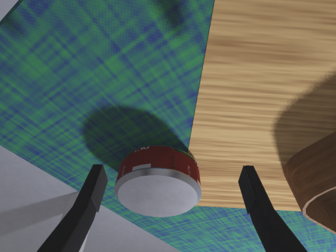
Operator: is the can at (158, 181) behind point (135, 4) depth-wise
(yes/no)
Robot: yes
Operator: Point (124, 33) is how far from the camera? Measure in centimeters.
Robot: 13.1
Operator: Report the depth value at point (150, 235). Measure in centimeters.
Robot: 244.8
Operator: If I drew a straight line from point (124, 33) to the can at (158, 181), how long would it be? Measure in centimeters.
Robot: 11.9
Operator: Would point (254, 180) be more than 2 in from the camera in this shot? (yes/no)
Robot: yes
